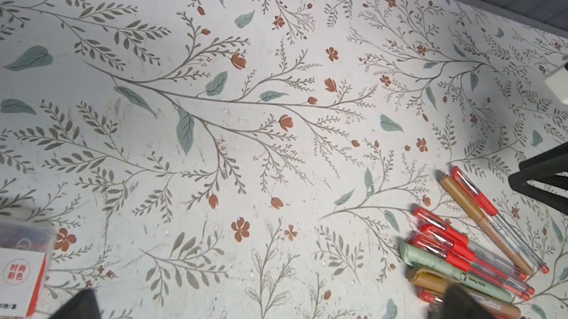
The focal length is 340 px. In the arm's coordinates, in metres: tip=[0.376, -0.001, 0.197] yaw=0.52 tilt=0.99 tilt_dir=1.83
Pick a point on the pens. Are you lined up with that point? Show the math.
Pens: pixel (467, 266)
Going straight down, the gripper lands at: (173, 300)
Offset right in the picture ~ 0.284 m
Offset up in the picture ~ 0.025 m
Picture right, in the arm's axes = (cos(yaw), sin(yaw)) = (cos(0.52), sin(0.52)) = (0.868, 0.497)
Picture up, in the arm's axes = (-sin(yaw), cos(yaw)) = (-0.497, 0.868)
Move = offset right * picture right + offset up * picture up = 0.284 * (0.868, 0.497) + 0.025 * (-0.497, 0.868) = (0.234, 0.163) m
Target = tip + move = (0.376, -0.001) + (0.234, 0.163) = (0.610, 0.162) m
Distance to move = sqrt(0.234**2 + 0.163**2) = 0.285 m
Lined up (within 0.02 m)? 0.285 >= 0.02, so no
